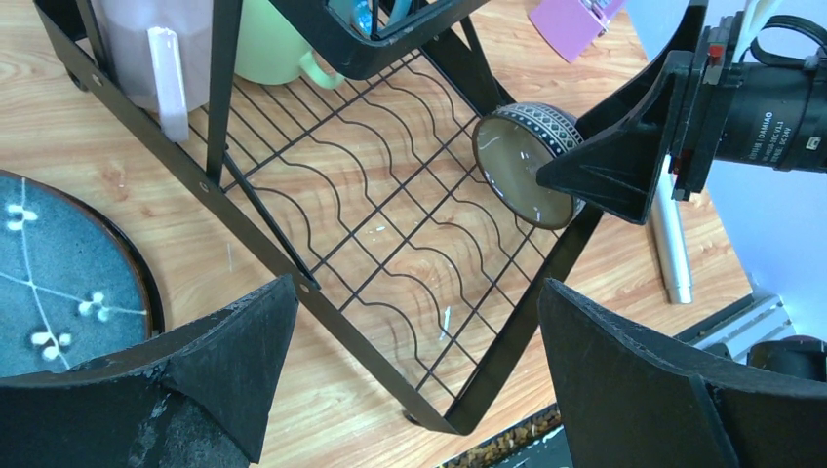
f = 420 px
If the gripper slid straight sideways into the green mug, which side of the green mug, as the camera sees it, would not take the hit, left or right?
A: right
B: left
B
Should a rope on the green mug be pulled leftwards to centre it in the frame?
A: yes
B: no
B
